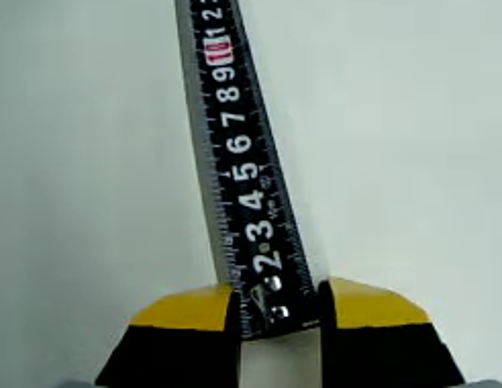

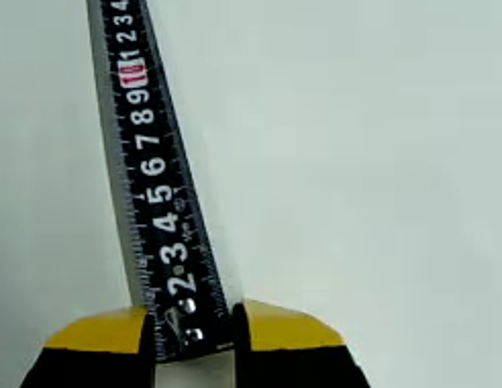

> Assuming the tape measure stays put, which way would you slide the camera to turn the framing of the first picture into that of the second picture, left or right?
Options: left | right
right
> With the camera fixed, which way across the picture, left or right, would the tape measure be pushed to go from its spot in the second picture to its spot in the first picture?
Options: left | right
right
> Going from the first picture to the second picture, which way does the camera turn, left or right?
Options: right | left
right
